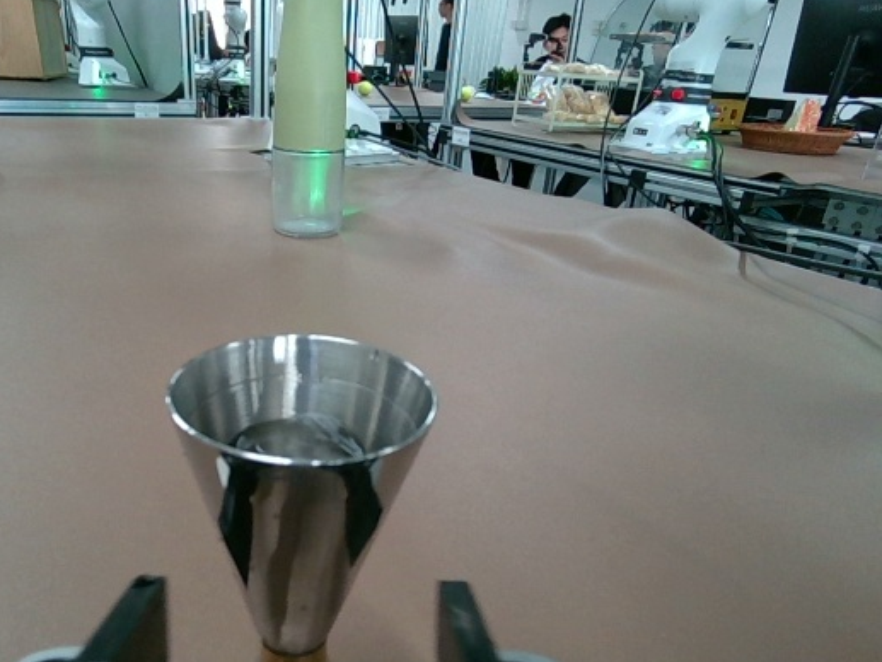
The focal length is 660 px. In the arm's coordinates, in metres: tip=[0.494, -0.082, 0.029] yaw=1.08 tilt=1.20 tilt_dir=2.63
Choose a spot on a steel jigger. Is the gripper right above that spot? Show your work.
Steel jigger: at (301, 504)
Spot straight below the gripper: (303, 607)
Offset right in the image ≈ 0.001 m
Offset up in the image ≈ -0.032 m (as if seen from straight overhead; perspective puts the point's pixel above the landing spot)
Image right, in the arm's axes = (cos(yaw), sin(yaw)) = (cos(1.08), sin(1.08)) = (0.471, 0.882)
Image up, in the arm's axes = (-sin(yaw), cos(yaw)) = (-0.882, 0.471)
Move = offset right × image right + offset up × image up = 0.001 × (0.471, 0.882) + (-0.032) × (-0.882, 0.471) = (0.029, -0.014) m
Target = tip + move = (0.494, -0.082) + (0.029, -0.014) = (0.523, -0.096) m
Length of the move = √(0.029² + (-0.014)²) = 0.032 m
Lined up (within 0.02 m)? 0.032 ≥ 0.02, so no
